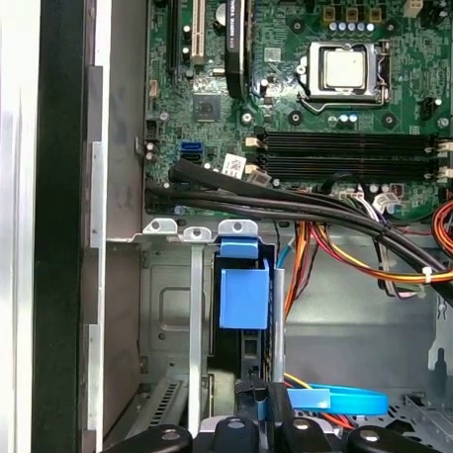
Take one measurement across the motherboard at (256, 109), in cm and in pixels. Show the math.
Real span: about 24.5 cm
Edge pixels: (146, 109), (450, 109)
Span in pixels = 450 - 146 = 304 px
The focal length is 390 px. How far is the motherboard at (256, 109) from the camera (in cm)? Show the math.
Distance from the camera = focal length * real span / span in pixels = 390 * 24.5 / 304 = 31.4 cm
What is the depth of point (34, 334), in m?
0.157
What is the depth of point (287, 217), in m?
0.245
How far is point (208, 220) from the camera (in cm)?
32.0
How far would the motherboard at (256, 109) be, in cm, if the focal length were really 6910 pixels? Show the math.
Distance from the camera = focal length * real span / span in pixels = 6910 * 24.5 / 304 = 556.9 cm
